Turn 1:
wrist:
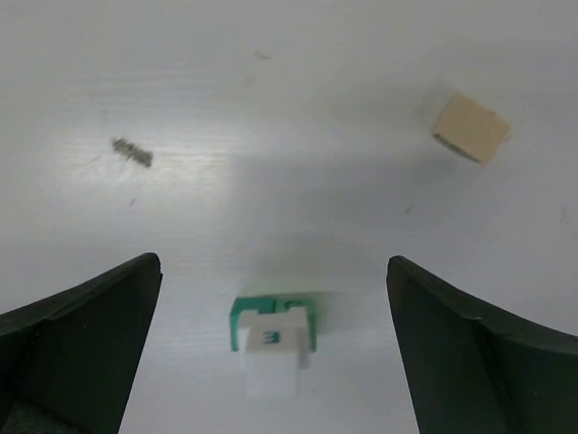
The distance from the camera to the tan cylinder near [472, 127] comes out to 26.2 cm.
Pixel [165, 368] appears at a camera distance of 31.2 cm.
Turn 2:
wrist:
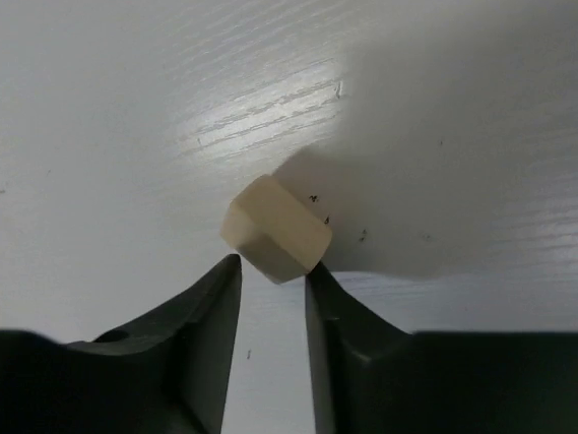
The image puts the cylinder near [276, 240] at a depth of 12.4 cm.
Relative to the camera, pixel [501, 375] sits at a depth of 3.2 cm.
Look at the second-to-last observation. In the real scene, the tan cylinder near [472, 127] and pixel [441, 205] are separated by 6.0 cm, point to point.
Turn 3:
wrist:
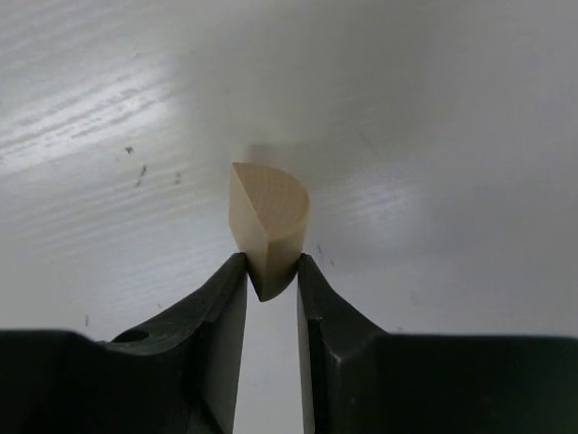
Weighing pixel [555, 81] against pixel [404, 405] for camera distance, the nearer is pixel [404, 405].
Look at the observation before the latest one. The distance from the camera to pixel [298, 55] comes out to 12.1 cm.
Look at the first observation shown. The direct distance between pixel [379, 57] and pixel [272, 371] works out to 21.5 cm.
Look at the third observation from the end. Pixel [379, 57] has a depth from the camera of 27.5 cm.
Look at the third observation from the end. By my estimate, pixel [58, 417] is 8.5 cm from the camera.
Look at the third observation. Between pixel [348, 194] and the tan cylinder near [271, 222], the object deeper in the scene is pixel [348, 194].
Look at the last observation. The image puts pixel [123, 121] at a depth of 15.1 cm.
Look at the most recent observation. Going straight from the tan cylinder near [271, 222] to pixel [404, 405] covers 10.4 cm.
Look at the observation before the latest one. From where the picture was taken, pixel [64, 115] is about 16.3 cm away.
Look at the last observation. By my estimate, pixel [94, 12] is 13.5 cm from the camera.
